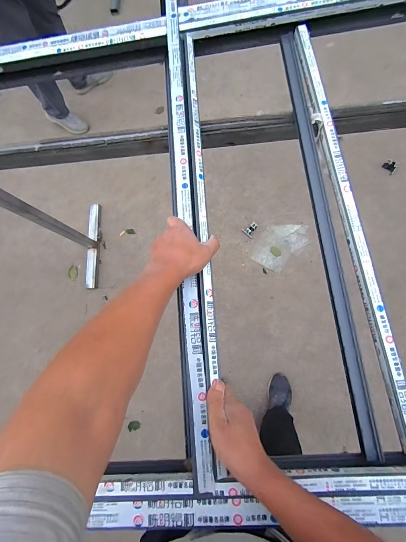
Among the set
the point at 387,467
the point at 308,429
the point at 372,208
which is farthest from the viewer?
the point at 372,208

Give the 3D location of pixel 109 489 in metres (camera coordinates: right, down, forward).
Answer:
(-0.148, 0.348, 0.413)

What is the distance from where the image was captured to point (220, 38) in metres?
0.613

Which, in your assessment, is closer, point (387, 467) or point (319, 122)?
point (387, 467)

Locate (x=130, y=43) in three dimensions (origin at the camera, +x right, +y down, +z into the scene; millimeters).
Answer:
(-173, -547, 616)

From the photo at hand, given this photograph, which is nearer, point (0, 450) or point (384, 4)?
point (0, 450)

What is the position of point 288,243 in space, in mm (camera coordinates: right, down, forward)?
(469, -151, 1406)

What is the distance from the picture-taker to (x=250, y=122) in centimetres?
60.0

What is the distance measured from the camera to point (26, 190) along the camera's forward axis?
1.588 meters

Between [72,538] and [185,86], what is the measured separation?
697 mm

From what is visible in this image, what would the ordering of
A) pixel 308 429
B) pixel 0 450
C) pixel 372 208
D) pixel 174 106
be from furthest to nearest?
pixel 372 208 > pixel 308 429 > pixel 174 106 > pixel 0 450

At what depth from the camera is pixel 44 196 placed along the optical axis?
1.550 m

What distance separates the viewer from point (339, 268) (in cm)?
48.4

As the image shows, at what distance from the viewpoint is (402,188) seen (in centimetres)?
138.6

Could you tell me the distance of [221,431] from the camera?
0.373 metres

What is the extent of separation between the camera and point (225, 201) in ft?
4.802

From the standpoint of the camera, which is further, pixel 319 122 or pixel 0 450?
pixel 319 122

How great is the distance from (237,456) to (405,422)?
0.291 meters

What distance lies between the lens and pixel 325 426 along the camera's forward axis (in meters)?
1.206

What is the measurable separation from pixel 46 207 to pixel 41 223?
0.538 m

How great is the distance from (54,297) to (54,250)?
0.902ft

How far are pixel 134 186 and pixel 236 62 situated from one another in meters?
0.938

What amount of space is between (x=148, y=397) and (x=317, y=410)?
0.836m
